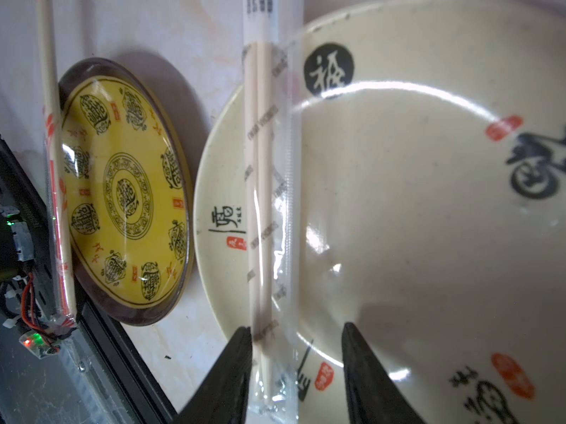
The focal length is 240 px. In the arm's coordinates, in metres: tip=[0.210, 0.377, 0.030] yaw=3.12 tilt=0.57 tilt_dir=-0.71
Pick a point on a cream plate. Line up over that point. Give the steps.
Cream plate: at (423, 219)
Spot straight below the gripper: (312, 319)
Error right in the image ≈ 0.042 m
Error up in the image ≈ 0.047 m
Image right, in the arm's axes = (cos(yaw), sin(yaw)) = (cos(3.12), sin(3.12)) = (-1.000, 0.022)
Image up, in the arm's axes = (-sin(yaw), cos(yaw)) = (-0.022, -1.000)
Move = error right × image right + error up × image up = 0.042 × (-1.000, 0.022) + 0.047 × (-0.022, -1.000) = (-0.043, -0.046) m
New position = tip + move = (0.210, 0.377) + (-0.043, -0.046) = (0.167, 0.331) m
Distance to move = √((-0.043)² + (-0.046)²) = 0.063 m
Lined up before moving (within 0.02 m)? 0.063 ≥ 0.02, so no
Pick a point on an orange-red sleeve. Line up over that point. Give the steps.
Orange-red sleeve: at (56, 219)
Spot straight below the gripper: (312, 319)
Error right in the image ≈ -0.183 m
Error up in the image ≈ 0.032 m
Image right, in the arm's axes = (cos(yaw), sin(yaw)) = (cos(3.12), sin(3.12)) = (-1.000, 0.022)
Image up, in the arm's axes = (-sin(yaw), cos(yaw)) = (-0.022, -1.000)
Move = error right × image right + error up × image up = -0.183 × (-1.000, 0.022) + 0.032 × (-0.022, -1.000) = (0.182, -0.036) m
New position = tip + move = (0.210, 0.377) + (0.182, -0.036) = (0.392, 0.341) m
Distance to move = √(0.182² + (-0.036)²) = 0.186 m
Lined up before moving (within 0.02 m)? 0.186 ≥ 0.02, so no
